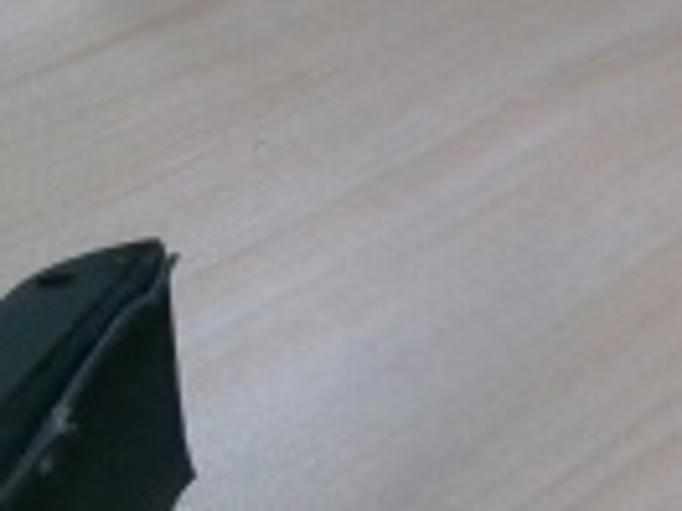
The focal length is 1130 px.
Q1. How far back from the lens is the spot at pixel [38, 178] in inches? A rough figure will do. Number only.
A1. 7

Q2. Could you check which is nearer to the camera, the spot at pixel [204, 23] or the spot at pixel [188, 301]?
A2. spot at pixel [188, 301]

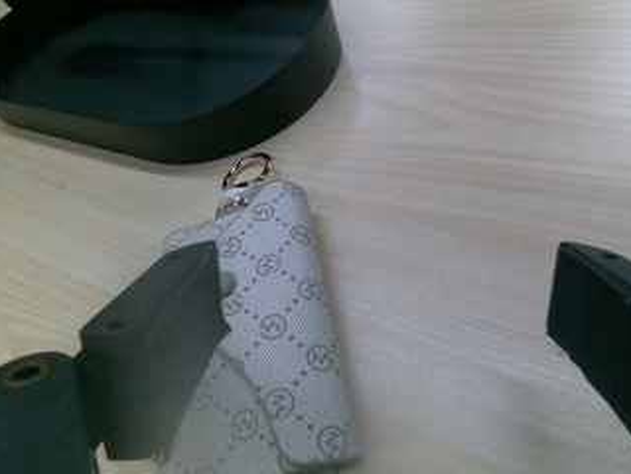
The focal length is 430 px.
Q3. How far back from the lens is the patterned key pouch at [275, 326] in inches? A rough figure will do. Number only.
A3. 5

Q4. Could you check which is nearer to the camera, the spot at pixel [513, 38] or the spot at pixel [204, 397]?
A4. spot at pixel [204, 397]

